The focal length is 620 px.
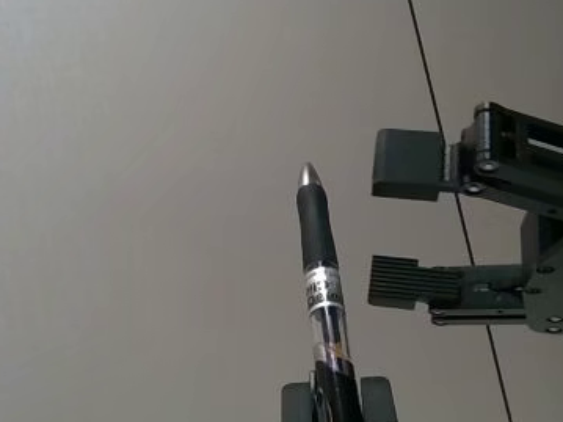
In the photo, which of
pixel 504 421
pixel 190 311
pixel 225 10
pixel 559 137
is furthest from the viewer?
pixel 504 421

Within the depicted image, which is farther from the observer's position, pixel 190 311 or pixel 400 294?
pixel 190 311

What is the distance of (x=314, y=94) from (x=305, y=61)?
0.089 feet

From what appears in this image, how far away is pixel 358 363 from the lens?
1.602 ft

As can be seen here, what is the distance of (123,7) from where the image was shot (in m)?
0.419

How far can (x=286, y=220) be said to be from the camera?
46.8cm

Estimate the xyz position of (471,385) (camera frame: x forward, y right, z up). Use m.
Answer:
(0.546, 0.170, -0.155)

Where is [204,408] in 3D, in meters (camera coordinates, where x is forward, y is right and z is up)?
(0.424, -0.051, -0.133)

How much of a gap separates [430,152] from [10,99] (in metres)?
0.297

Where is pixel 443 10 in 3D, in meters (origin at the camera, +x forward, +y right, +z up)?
(0.569, 0.152, 0.189)

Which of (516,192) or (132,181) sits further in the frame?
(132,181)

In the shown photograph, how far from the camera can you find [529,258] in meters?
0.195

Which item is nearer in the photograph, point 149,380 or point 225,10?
point 149,380

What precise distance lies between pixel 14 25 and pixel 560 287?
0.346 metres

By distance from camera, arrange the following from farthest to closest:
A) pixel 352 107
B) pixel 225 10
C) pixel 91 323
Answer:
pixel 352 107
pixel 225 10
pixel 91 323

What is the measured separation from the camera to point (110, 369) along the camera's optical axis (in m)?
0.396

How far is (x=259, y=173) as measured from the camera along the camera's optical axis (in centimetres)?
46.0

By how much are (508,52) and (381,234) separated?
0.251 meters

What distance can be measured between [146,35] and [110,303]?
18.2 centimetres

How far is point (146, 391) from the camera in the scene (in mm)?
405

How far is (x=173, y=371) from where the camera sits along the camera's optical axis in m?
0.415

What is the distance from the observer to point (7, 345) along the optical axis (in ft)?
1.210

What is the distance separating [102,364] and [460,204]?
0.336 metres
